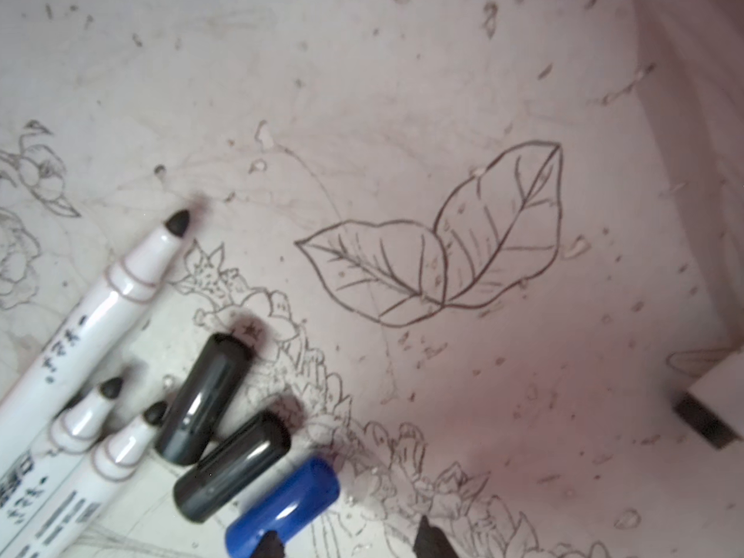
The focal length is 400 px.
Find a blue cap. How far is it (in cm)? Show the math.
Position in the image: (284, 508)
Edge pixels: (230, 557), (333, 470)
Size in pixels = sqrt((333 - 230)^2 + (557 - 470)^2) = 135 px
True size ≈ 3.8 cm
Distance from the camera = focal length * true size / size in pixels = 400 * 3.8 / 135 = 11.3 cm
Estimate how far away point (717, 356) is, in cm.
9.6
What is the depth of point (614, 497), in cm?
10.6
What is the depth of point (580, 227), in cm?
9.4
